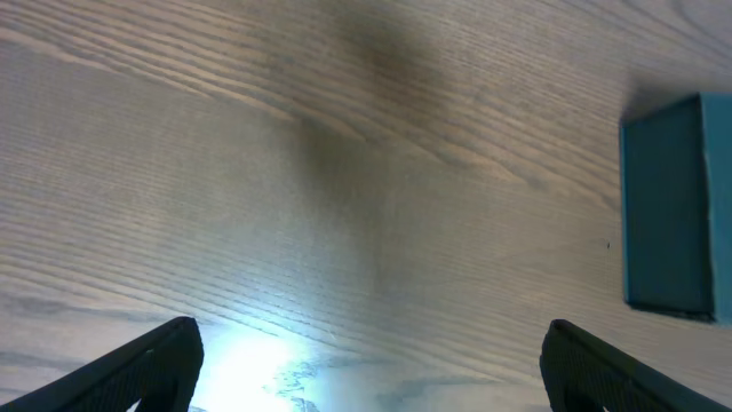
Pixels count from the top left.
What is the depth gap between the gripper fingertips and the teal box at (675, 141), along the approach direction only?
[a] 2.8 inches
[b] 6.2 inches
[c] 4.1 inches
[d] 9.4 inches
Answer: [d]
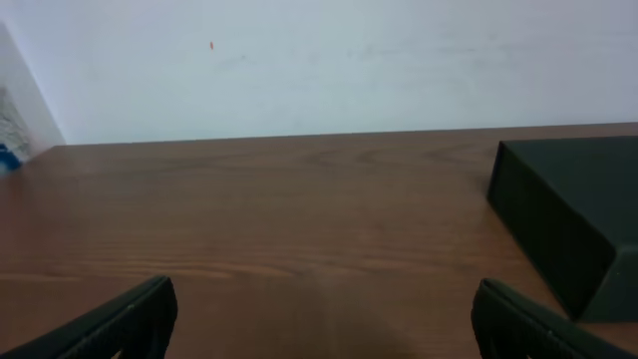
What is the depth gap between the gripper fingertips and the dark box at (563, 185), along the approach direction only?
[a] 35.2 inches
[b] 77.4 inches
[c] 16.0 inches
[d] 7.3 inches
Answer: [d]
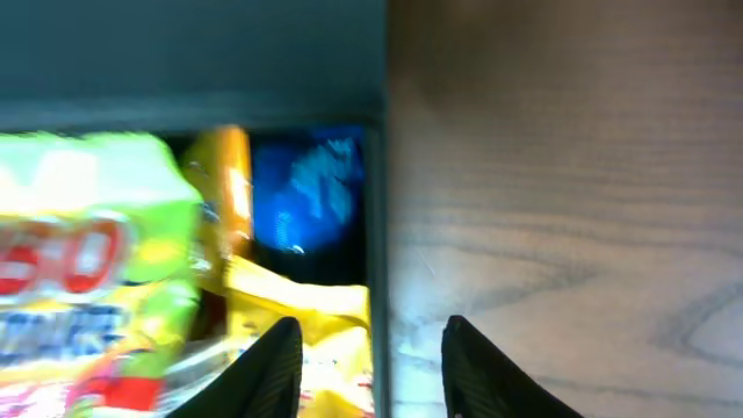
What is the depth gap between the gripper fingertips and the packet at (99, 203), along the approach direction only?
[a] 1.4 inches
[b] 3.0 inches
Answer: [a]
